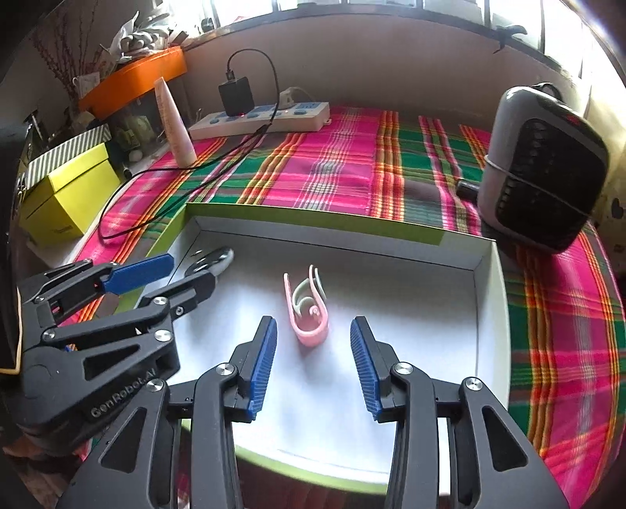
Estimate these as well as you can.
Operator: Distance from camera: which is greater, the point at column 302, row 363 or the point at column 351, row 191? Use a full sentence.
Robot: When the point at column 302, row 363 and the point at column 351, row 191 are compared by camera distance, the farther is the point at column 351, row 191.
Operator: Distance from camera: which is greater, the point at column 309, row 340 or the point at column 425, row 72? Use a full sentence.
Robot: When the point at column 309, row 340 and the point at column 425, row 72 are compared by camera distance, the farther is the point at column 425, row 72.
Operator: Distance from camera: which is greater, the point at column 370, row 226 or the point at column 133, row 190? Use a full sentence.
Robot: When the point at column 370, row 226 and the point at column 133, row 190 are compared by camera distance, the farther is the point at column 133, row 190.
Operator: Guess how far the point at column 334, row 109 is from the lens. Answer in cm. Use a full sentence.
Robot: The point at column 334, row 109 is at a depth of 37.0 centimetres.
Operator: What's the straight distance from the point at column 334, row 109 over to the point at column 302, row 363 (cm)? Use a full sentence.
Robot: The vector from the point at column 334, row 109 to the point at column 302, row 363 has a length of 41.4 centimetres.
